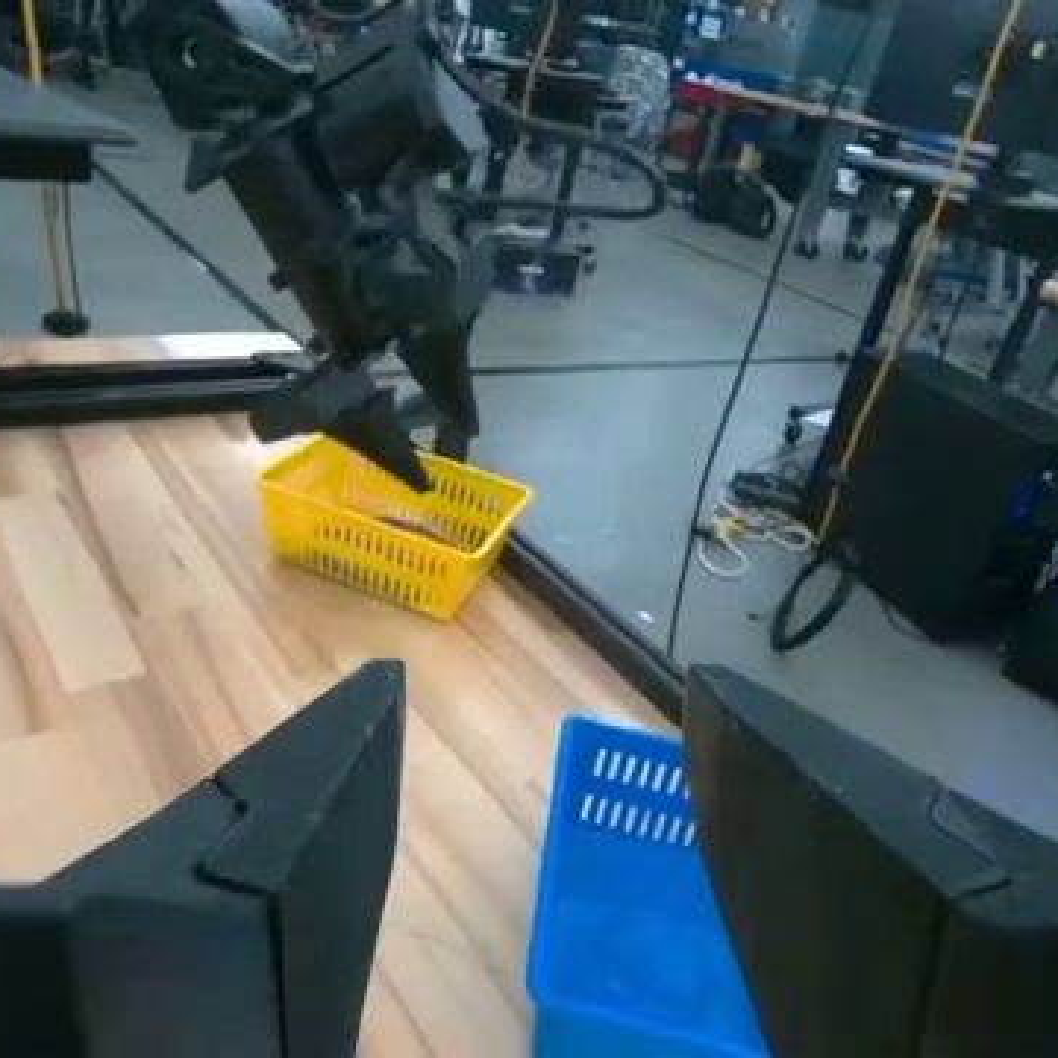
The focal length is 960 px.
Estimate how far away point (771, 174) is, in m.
6.02
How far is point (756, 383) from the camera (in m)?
3.94
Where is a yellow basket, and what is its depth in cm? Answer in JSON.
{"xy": [398, 542], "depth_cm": 56.3}
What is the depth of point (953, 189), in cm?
250.5
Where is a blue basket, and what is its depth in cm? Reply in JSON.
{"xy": [633, 974], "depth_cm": 38.7}
